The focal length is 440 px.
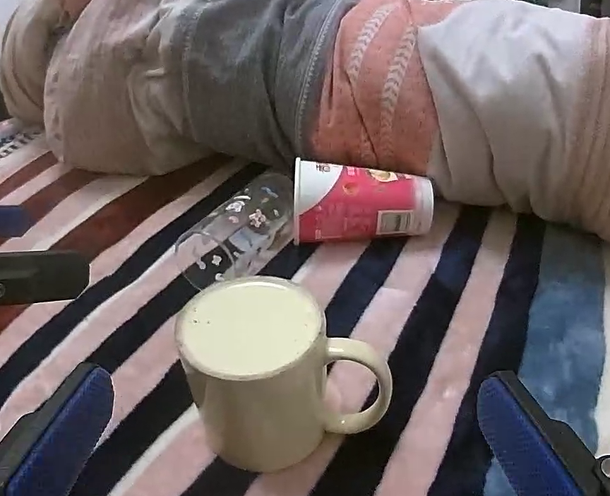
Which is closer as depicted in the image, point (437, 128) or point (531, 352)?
point (531, 352)

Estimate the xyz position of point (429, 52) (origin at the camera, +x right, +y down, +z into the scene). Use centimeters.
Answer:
(11.0, -17.0, 34.2)

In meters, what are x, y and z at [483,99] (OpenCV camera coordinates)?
(0.143, -0.117, 0.311)

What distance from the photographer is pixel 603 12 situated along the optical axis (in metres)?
0.96

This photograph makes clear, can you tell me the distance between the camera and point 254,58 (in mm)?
400

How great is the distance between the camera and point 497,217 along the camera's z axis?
0.43 meters

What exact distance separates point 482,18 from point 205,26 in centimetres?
27.2

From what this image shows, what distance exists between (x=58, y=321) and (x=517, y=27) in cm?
47.8

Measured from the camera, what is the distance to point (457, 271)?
0.37m

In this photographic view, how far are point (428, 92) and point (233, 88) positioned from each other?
0.19 m

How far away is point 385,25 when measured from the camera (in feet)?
1.26

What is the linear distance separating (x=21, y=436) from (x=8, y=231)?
186mm

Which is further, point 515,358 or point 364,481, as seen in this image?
point 515,358

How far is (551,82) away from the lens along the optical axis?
0.28 meters

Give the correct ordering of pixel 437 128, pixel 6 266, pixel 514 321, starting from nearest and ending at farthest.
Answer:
pixel 6 266, pixel 514 321, pixel 437 128

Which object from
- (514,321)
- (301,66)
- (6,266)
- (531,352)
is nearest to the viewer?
(6,266)

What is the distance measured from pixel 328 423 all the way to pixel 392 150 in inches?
10.15

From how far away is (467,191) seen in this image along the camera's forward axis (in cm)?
39.2

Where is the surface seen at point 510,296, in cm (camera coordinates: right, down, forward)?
(17.3, 4.1, 33.5)

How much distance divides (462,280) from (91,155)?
1.529 feet

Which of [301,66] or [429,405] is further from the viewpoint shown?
[301,66]

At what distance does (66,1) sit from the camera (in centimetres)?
53.2

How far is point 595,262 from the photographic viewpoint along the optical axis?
1.144 ft
